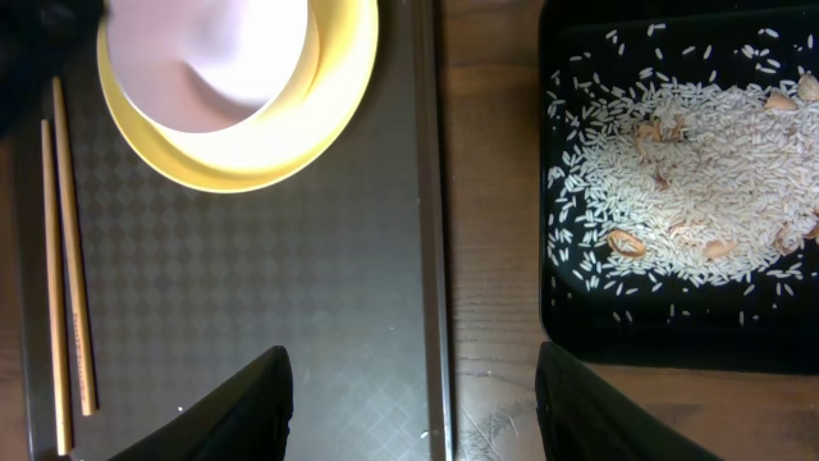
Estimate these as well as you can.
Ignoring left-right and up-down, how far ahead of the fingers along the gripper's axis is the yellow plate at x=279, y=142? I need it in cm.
About 18.7 cm.

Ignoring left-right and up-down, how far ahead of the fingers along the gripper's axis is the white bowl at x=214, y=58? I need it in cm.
About 21.6 cm.

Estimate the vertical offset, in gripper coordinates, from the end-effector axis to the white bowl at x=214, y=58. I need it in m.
For the arm to point straight at the white bowl at x=214, y=58, its up/down shift in gripper coordinates is 0.061 m up.

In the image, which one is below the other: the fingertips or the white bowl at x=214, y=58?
The fingertips appear below the white bowl at x=214, y=58 in the image.

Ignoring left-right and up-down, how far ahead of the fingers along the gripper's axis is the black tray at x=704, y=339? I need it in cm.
About 10.3 cm.

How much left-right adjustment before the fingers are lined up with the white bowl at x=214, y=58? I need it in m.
Around 0.125 m left.

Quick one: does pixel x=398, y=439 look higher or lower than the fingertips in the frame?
Pixel x=398, y=439 is lower in the frame.

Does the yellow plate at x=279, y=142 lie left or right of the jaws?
Left, that's it.

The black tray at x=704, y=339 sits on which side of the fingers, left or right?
Right, judging by the image.

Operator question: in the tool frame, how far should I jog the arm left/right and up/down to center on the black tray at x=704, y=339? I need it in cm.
It's 15.8 cm right and 7.3 cm down in the gripper's frame.

